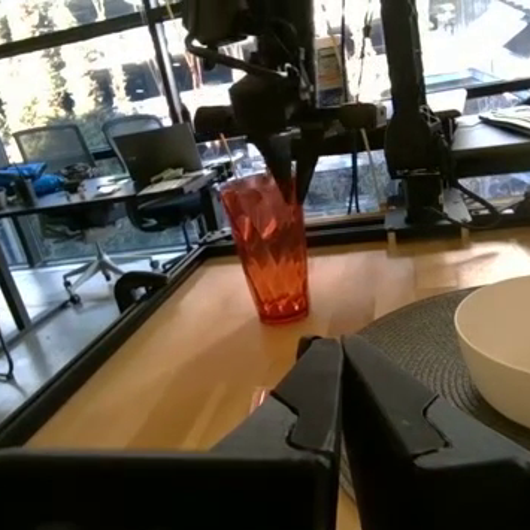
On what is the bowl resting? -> The bowl is resting on a round, dark woven placemat.
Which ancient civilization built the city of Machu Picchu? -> The Inca
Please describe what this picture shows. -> A black robotic gripper holds a translucent red tumbler by its rim over a wooden tabletop, with a pale bowl on a round woven mat to the right and another black gripper in the foreground.
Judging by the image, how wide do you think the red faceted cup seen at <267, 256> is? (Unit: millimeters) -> The red faceted cup seen at <267, 256>: about 74 mm.
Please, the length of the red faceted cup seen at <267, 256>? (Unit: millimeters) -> I'd say 164 mm.
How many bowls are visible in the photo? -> One bowl
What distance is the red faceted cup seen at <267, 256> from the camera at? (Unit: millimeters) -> Its depth is about 512 mm.
